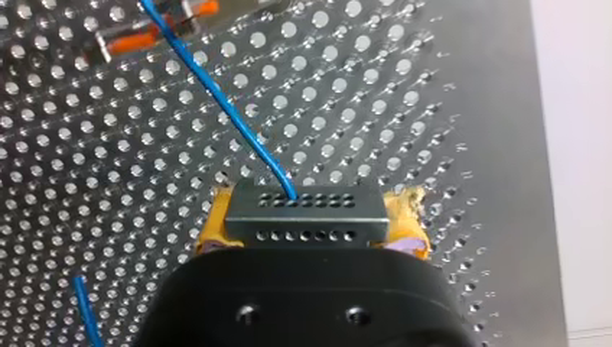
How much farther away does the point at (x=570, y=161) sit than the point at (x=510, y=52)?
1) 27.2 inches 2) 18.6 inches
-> 2)
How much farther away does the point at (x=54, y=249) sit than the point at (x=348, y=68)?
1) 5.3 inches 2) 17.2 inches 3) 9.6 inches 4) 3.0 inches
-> 4)
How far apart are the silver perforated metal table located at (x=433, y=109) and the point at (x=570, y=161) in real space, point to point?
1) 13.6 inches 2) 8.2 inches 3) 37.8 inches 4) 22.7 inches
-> 4)
